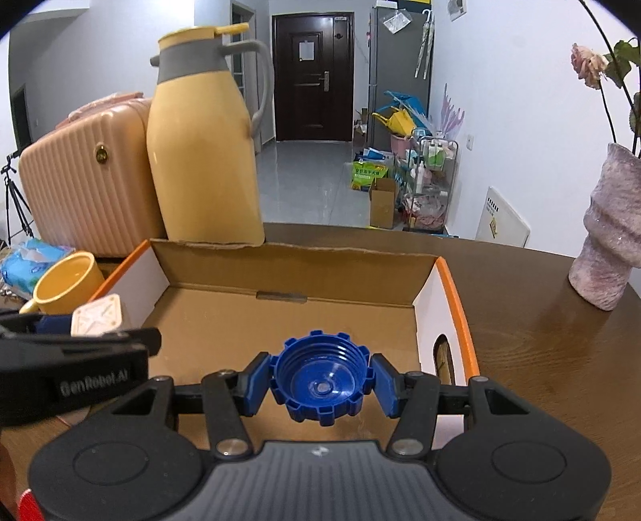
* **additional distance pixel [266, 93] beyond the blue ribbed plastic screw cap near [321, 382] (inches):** 5.7
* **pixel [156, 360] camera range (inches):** 10.3
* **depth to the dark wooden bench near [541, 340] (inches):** 11.0
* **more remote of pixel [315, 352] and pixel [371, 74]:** pixel [371, 74]
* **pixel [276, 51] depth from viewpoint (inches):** 131.2
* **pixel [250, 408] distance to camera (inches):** 3.8
